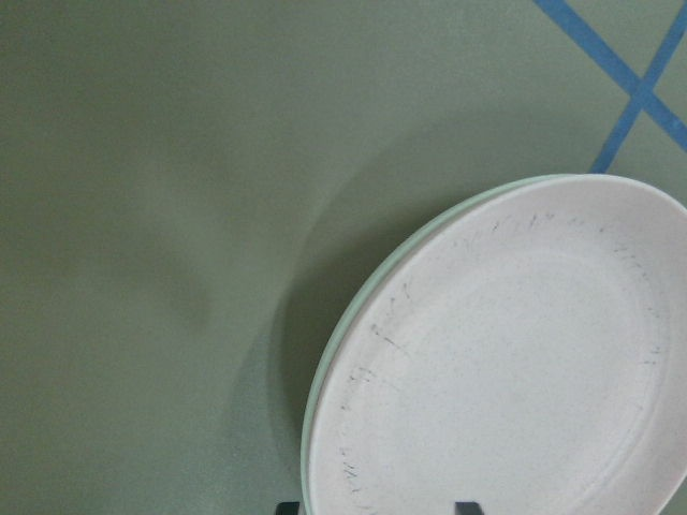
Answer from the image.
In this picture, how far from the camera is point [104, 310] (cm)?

roughly 18.2 centimetres

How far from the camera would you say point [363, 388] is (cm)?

roughly 21.2 centimetres

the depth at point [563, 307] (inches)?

roughly 9.5 inches

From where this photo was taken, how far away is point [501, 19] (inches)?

roughly 8.1 inches

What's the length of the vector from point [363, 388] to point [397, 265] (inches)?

roughly 2.3 inches

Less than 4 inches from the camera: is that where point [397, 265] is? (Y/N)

N

